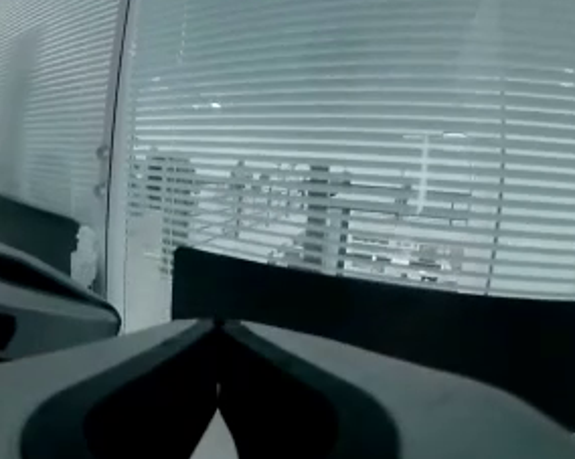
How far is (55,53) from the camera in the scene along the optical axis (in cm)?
61.2

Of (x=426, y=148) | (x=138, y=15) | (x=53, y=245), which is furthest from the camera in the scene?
(x=53, y=245)

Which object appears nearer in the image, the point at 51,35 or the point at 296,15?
the point at 296,15

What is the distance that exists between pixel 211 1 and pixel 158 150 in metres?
0.325

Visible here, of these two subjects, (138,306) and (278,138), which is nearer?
(278,138)

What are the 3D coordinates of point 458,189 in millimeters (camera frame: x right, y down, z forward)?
(251, -51, 434)

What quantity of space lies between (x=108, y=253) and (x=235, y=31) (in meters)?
0.556

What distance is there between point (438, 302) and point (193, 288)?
0.401 meters

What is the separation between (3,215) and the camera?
0.719m

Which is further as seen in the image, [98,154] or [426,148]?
[98,154]

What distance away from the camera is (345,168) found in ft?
1.550

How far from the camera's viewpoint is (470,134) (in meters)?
0.415

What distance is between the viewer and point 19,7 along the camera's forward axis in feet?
2.124

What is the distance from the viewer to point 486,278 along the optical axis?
443 mm

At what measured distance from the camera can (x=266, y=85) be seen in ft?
1.577

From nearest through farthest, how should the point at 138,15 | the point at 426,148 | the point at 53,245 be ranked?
1. the point at 426,148
2. the point at 138,15
3. the point at 53,245

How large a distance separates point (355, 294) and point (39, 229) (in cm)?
78.6

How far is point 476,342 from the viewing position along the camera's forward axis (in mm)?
438

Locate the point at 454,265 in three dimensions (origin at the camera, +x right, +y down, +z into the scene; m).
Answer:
(0.248, 0.060, 0.453)

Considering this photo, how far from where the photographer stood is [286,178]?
500 mm

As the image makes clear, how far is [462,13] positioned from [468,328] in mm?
465

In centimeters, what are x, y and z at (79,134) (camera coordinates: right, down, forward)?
(-50.9, -22.2, 61.4)

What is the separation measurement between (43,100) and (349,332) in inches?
37.93
